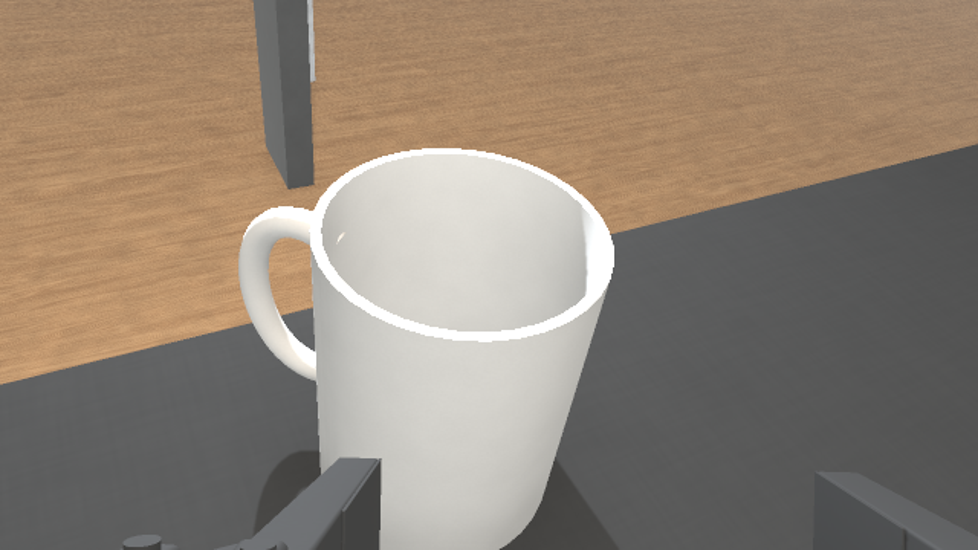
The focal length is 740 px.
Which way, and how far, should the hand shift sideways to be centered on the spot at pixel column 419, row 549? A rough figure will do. Around 2 in left.
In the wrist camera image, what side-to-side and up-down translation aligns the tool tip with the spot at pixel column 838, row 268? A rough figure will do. That's 6 in right and 2 in up.
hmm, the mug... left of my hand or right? Should be left.
